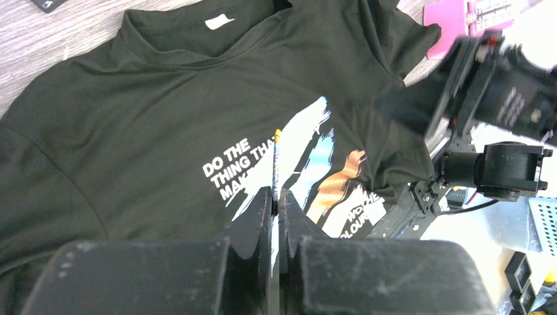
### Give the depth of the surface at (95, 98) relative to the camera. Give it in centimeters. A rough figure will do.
26 centimeters.

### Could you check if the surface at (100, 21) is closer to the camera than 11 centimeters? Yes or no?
No.

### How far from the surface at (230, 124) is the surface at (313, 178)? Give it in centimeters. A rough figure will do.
13 centimeters.

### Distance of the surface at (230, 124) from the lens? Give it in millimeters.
325 millimeters.

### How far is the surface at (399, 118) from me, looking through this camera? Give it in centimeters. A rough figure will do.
31 centimeters.

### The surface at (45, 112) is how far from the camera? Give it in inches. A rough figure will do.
10 inches.

